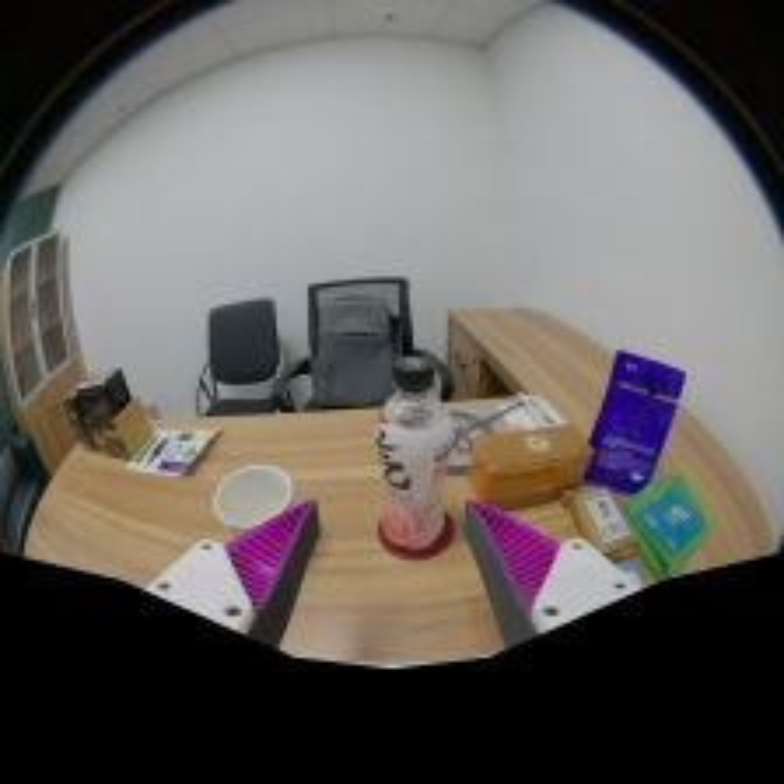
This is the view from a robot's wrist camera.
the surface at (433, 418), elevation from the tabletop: 0.173m
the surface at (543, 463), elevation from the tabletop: 0.072m
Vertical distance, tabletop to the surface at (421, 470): 0.133m
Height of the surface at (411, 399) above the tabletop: 0.189m
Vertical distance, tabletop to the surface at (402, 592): 0.000m
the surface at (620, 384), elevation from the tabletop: 0.148m
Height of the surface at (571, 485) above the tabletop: 0.023m
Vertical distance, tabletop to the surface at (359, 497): 0.000m
